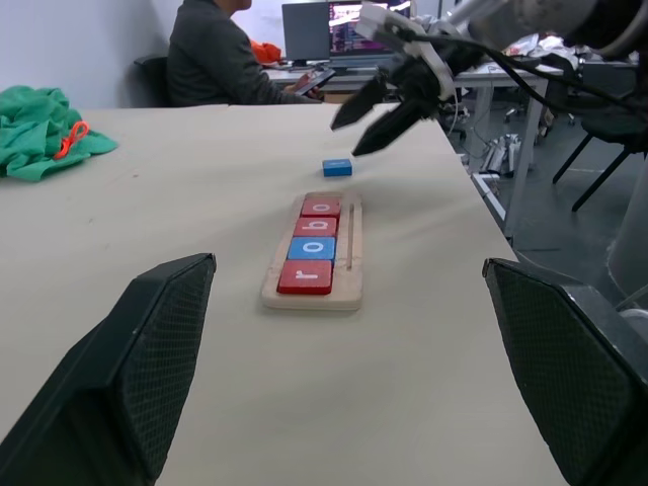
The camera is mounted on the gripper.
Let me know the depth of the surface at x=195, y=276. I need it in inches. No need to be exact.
4
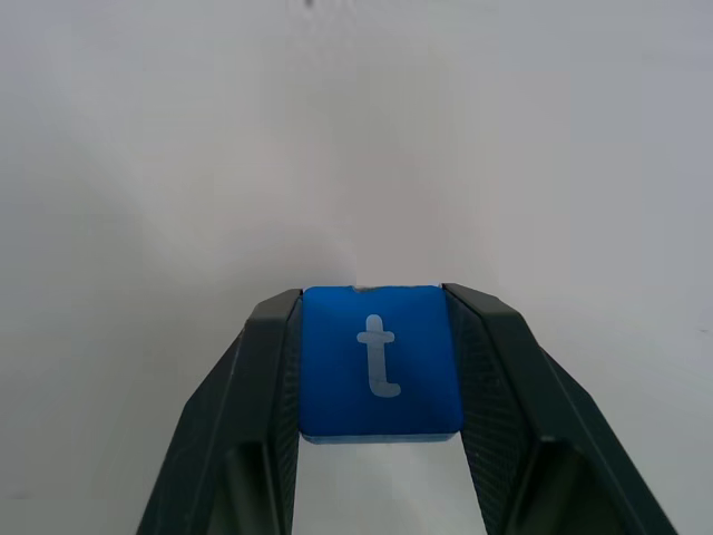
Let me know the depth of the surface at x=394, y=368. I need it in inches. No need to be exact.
3
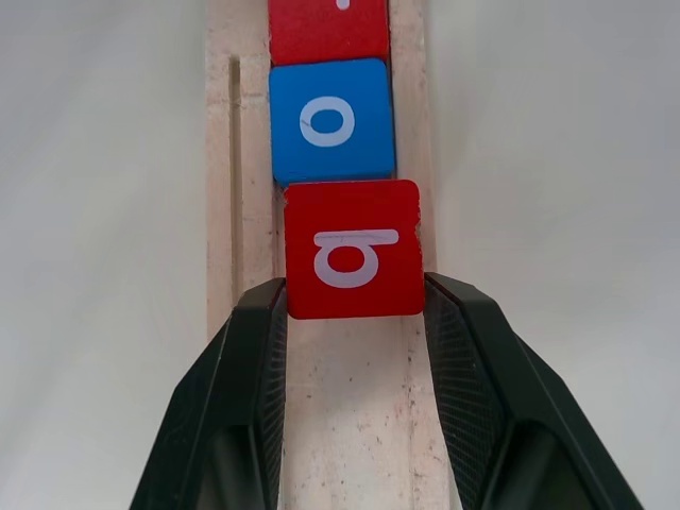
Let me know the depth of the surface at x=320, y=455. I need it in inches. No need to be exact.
4
